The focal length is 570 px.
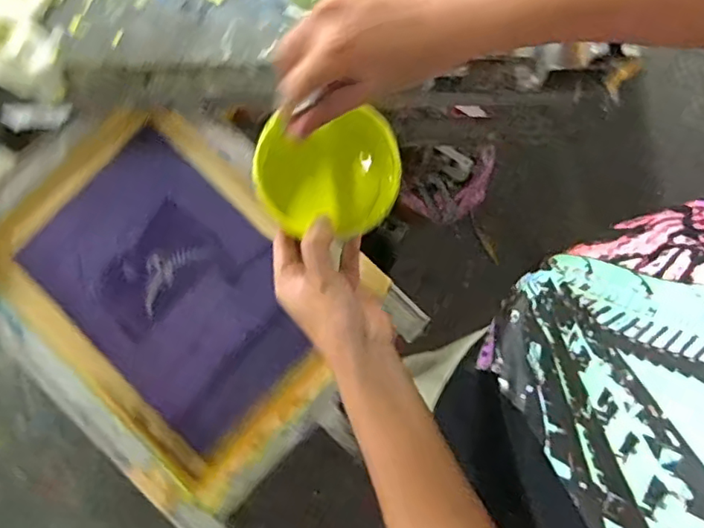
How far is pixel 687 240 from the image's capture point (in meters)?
0.347

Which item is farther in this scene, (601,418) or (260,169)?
(260,169)

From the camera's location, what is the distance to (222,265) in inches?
28.26

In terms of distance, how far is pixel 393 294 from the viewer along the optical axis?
0.695m

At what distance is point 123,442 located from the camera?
2.245 ft

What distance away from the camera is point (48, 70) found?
2.019 ft

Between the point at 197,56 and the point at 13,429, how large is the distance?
1.144 m

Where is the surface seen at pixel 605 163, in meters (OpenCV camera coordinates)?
(0.618, -0.249, 1.380)

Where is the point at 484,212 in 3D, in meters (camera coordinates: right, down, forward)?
(0.343, -0.137, 1.470)

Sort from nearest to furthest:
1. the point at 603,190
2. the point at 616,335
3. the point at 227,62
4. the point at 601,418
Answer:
the point at 601,418 < the point at 616,335 < the point at 227,62 < the point at 603,190

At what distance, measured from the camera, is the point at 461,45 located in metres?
0.345

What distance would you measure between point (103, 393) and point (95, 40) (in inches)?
16.12

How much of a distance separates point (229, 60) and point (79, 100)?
204mm

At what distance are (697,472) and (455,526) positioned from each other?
0.677 feet

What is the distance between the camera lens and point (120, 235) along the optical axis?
0.736 m

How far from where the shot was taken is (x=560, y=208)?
144.7 centimetres

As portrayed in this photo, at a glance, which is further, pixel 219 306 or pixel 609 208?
pixel 609 208

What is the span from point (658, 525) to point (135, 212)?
0.669 meters

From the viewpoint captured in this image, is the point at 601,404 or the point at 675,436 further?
the point at 601,404

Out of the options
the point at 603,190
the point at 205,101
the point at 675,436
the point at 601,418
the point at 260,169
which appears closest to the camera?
the point at 675,436

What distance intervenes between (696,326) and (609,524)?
106 millimetres

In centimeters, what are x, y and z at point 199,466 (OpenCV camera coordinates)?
(-18.4, 24.2, 70.4)

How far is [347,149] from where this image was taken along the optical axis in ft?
1.632
